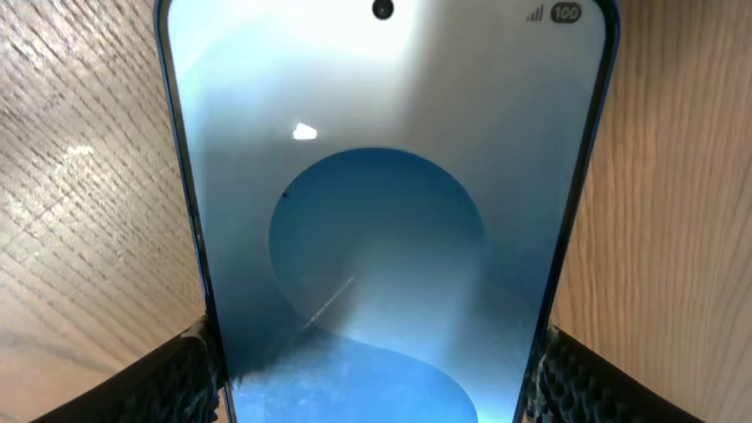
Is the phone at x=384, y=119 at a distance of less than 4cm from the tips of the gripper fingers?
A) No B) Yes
A
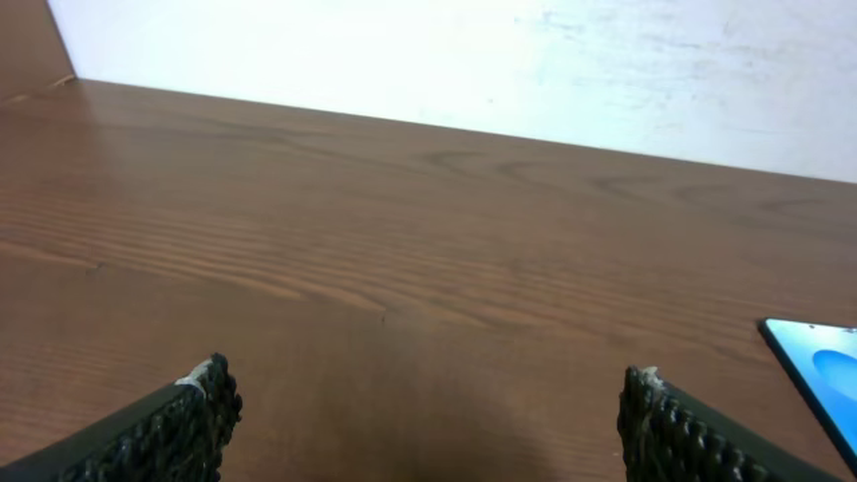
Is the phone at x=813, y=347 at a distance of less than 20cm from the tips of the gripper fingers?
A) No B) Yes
A
